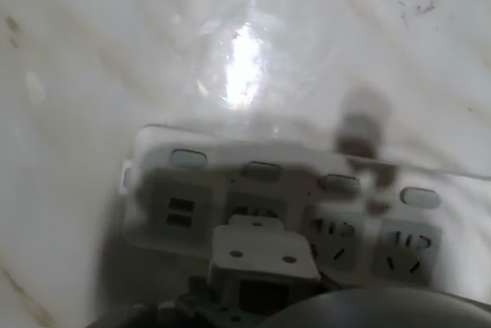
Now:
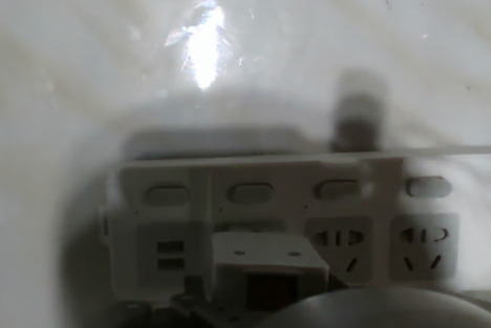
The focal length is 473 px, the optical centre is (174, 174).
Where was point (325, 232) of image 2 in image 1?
[321, 220]
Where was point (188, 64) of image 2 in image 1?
[219, 52]
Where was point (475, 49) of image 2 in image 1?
[482, 76]
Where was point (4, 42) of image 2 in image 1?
[61, 7]
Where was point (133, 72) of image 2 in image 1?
[170, 50]
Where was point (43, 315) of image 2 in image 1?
[55, 257]
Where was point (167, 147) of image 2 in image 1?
[189, 123]
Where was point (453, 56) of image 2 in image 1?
[461, 79]
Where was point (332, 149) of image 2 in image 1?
[338, 147]
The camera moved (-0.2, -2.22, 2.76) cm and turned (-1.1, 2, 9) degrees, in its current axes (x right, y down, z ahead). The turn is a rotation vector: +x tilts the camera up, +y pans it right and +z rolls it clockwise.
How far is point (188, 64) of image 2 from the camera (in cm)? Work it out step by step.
In image 1: (219, 52)
Lens distortion: small
Without the rotation = (219, 52) rotated by (1.1, -2, -9) degrees = (182, 38)
Parallax in y = 38 - 64 = -26 px
Pixels from centre = 38 - 174 = -136 px
Depth = (focal length * move down - pixels from centre * move ahead) / parallax = (473 * (-2.22) - (-136) * 2.76) / (-26) = (-1050.06 - (-375.36)) / (-26) = -674.7 / (-26) = 26.0 cm
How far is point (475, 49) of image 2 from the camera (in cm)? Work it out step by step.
In image 1: (482, 76)
Lens distortion: small
Without the rotation = (482, 76) rotated by (1.1, -2, -9) degrees = (441, 24)
Parallax in x = 441 - 475 = -34 px
Pixels from centre = 441 - 174 = 267 px
Depth = (focal length * move right - pixels from centre * move ahead) / parallax = (473 * (-0.2) - 267 * 2.76) / (-34) = (-94.6 - 736.92) / (-34) = -831.52 / (-34) = 24.5 cm
